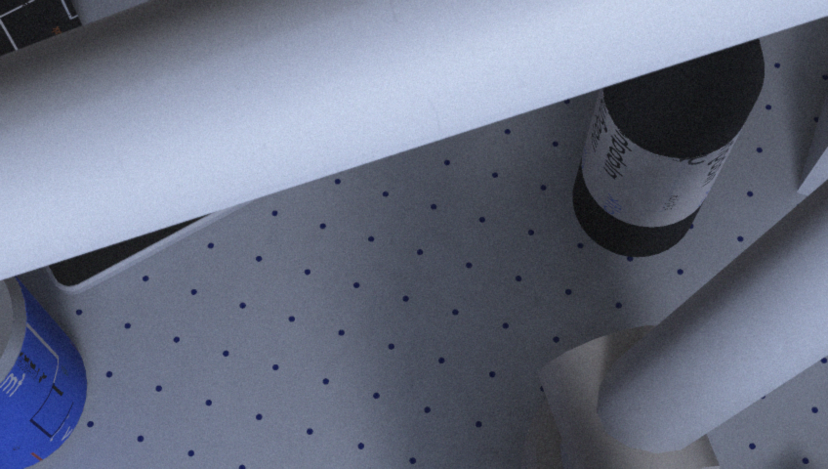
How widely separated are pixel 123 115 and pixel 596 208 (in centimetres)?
40.3

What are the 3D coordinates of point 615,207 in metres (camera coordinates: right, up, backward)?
(0.090, 0.012, -0.592)

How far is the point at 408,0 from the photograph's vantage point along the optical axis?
0.215 meters

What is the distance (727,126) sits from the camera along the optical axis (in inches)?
20.06

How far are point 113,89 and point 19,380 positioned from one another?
0.320 m

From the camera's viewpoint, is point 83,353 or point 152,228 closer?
point 152,228

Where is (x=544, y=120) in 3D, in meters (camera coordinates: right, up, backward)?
(0.065, 0.057, -0.662)

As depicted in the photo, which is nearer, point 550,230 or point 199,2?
point 199,2

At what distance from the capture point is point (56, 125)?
0.763 ft

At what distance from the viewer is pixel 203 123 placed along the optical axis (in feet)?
0.742

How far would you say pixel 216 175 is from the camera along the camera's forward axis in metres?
0.233

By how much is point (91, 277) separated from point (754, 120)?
33.2 centimetres

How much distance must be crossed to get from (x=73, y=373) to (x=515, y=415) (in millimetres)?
199

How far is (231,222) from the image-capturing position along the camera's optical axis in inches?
25.34

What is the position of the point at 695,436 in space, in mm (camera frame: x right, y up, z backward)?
(99, -71, -468)

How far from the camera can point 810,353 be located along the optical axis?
39.4cm

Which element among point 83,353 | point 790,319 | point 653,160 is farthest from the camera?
point 83,353

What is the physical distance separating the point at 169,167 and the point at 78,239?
0.027 meters

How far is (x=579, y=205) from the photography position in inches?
24.84

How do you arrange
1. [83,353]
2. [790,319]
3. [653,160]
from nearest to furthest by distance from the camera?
1. [790,319]
2. [653,160]
3. [83,353]

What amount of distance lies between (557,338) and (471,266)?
53 millimetres

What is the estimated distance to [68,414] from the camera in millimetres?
588

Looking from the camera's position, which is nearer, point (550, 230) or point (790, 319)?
point (790, 319)
